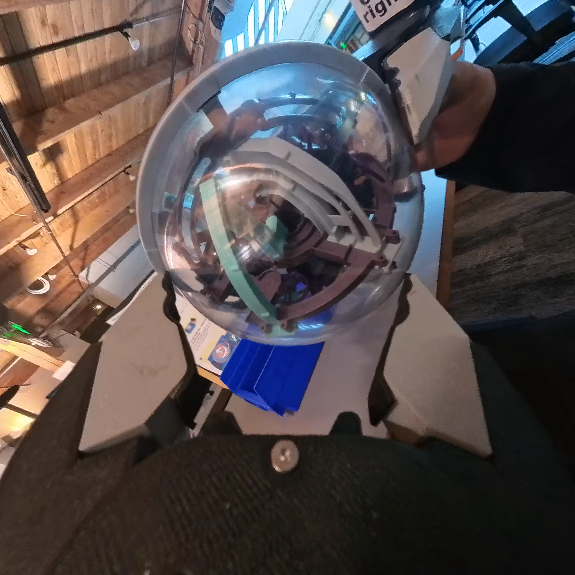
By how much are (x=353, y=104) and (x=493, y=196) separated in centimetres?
178.3

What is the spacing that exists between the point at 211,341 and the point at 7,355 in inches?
281.70

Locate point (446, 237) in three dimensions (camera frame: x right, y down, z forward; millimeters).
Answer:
(276, -87, 420)

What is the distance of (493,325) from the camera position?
2.128ft

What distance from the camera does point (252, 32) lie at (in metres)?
4.401

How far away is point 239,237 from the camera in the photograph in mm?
103

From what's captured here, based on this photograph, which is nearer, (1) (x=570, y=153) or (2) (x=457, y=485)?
(2) (x=457, y=485)

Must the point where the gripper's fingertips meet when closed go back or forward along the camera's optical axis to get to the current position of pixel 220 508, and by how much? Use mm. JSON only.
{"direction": "back", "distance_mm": 109}

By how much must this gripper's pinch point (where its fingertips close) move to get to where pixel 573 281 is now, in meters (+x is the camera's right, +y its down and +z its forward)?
(1.033, -0.005, 0.718)

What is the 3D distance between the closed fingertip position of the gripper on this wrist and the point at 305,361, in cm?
34.8

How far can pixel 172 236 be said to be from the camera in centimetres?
11.5

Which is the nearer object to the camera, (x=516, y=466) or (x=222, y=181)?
(x=516, y=466)

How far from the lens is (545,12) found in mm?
1296

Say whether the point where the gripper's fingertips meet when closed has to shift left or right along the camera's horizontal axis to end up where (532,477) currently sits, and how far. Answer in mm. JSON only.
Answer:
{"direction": "right", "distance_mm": 51}

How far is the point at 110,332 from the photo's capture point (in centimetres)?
8.5

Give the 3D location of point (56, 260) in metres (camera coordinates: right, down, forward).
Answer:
(-4.151, -0.482, 4.334)

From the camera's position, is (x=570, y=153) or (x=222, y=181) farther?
(x=570, y=153)

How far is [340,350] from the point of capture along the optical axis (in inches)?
17.56

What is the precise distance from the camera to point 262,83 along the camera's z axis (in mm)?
103

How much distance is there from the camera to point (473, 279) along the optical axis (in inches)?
46.43

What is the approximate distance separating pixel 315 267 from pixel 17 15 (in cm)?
371.5

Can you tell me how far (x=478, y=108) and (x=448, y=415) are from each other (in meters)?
0.228

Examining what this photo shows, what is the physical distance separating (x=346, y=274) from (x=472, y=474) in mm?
77

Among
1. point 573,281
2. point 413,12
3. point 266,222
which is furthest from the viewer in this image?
point 573,281

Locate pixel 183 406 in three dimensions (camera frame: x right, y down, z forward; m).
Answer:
(-0.029, 0.033, 0.068)

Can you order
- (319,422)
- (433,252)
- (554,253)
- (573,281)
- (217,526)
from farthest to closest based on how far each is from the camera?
(554,253) > (573,281) > (433,252) > (319,422) > (217,526)

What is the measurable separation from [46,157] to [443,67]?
15.398ft
